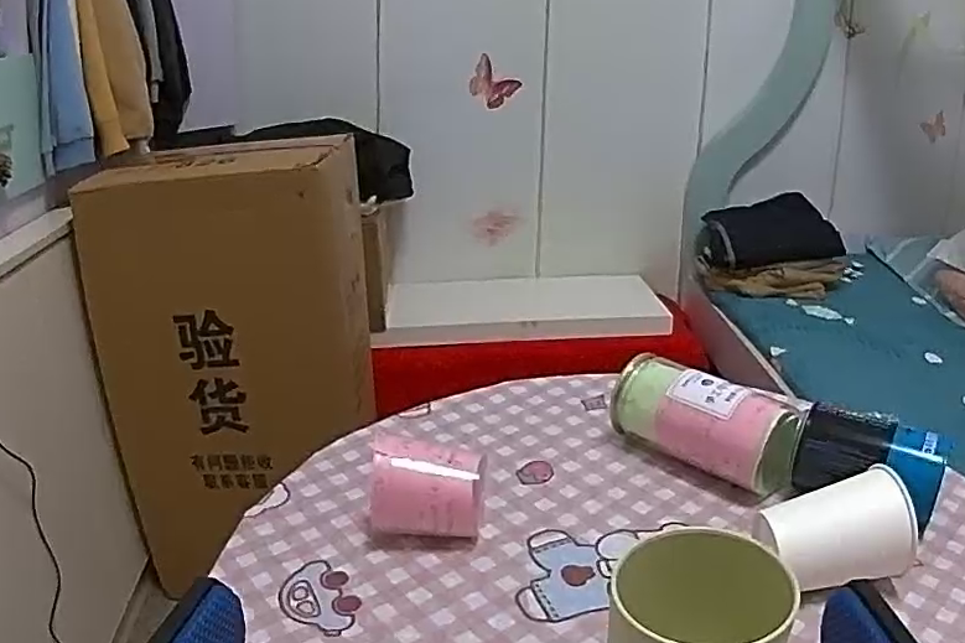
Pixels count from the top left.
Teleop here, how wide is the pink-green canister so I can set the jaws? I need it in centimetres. Approximately 6.5 cm.
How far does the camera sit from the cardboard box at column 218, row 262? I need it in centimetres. Approximately 109.5 cm.
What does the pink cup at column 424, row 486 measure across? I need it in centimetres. Approximately 6.9 cm.
